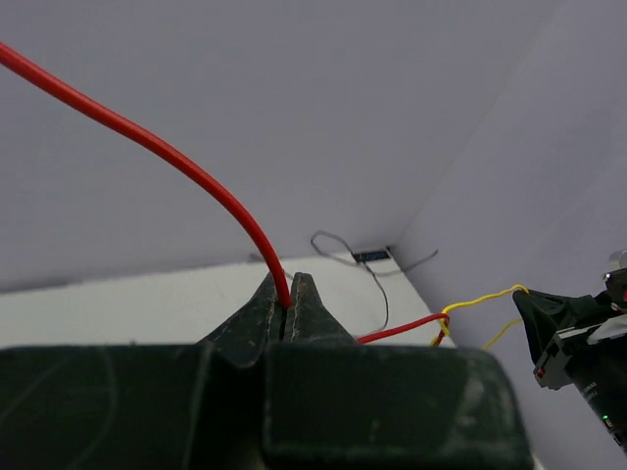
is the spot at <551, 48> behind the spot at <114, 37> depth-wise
yep
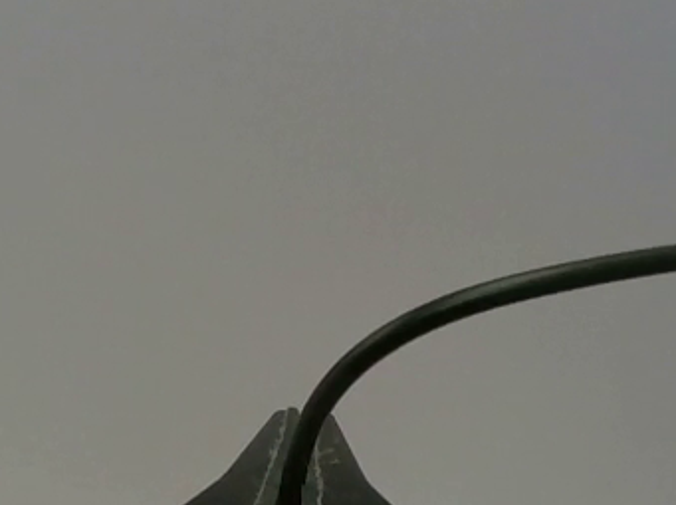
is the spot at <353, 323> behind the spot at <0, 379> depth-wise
nope
